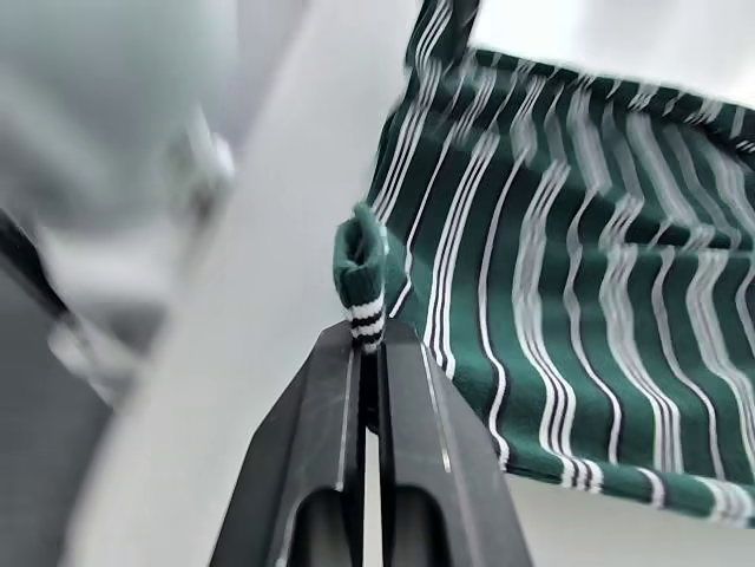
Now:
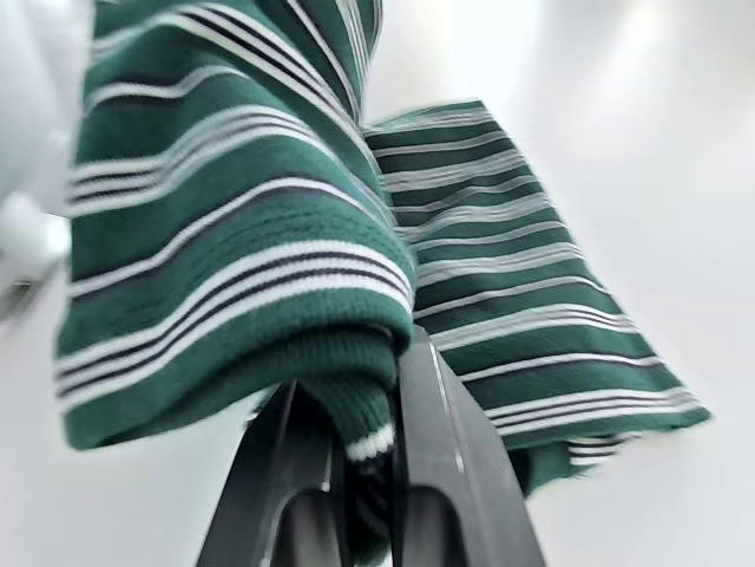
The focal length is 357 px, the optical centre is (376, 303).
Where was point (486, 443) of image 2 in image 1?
on the gripper
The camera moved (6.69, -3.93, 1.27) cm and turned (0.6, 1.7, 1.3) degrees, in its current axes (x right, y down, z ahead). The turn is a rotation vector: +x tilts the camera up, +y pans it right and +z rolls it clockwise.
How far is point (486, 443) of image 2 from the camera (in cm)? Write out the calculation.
In image 1: it moves with the camera, so can't triangulate
Depth ≈ 5.9 cm
